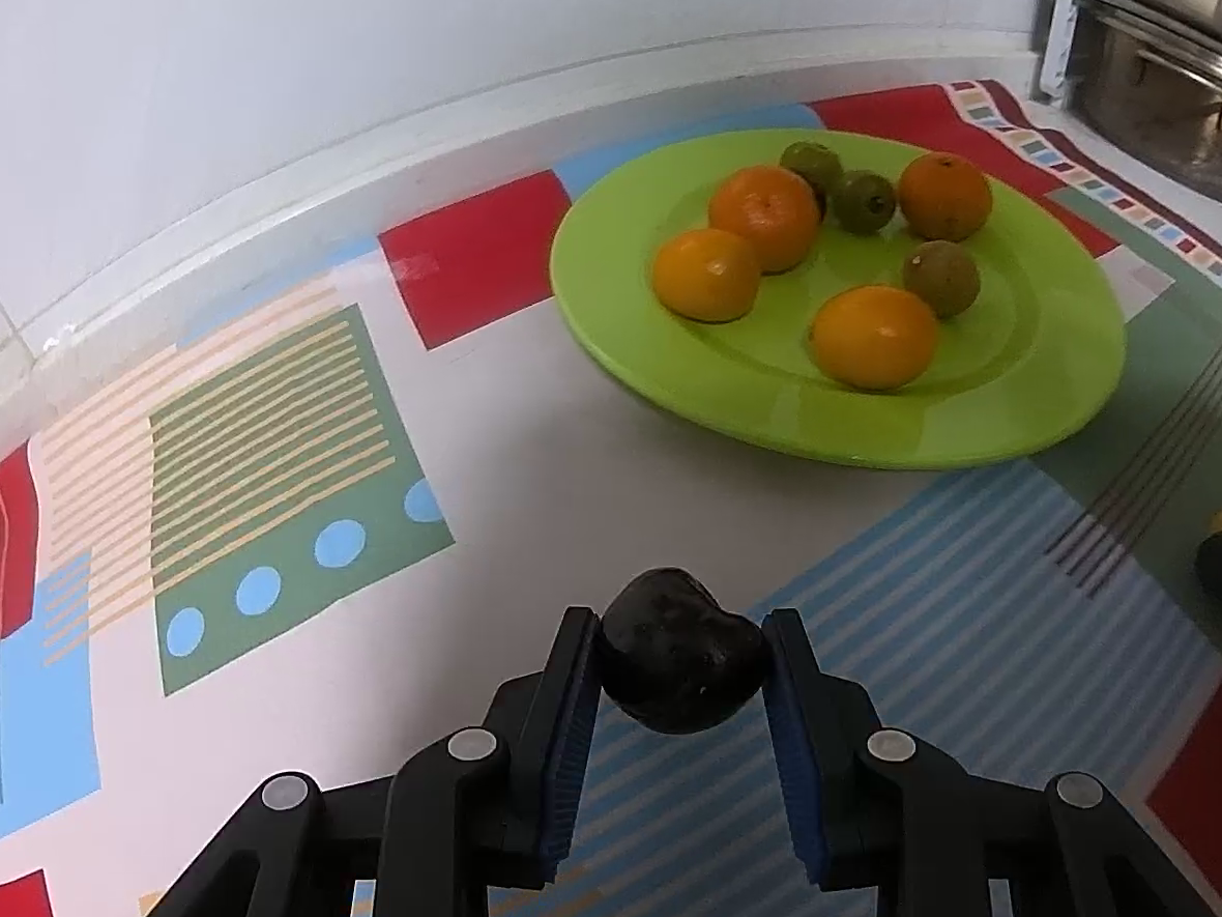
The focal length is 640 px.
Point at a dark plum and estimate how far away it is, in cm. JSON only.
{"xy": [680, 664], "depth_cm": 9.9}
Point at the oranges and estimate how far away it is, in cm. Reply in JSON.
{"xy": [875, 338], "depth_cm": 17.2}
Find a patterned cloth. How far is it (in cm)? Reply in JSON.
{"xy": [274, 426], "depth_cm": 19.6}
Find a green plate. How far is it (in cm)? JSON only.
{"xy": [1051, 384], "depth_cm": 17.6}
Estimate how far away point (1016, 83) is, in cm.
40.4
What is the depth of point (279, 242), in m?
0.22
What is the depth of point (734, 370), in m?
0.19
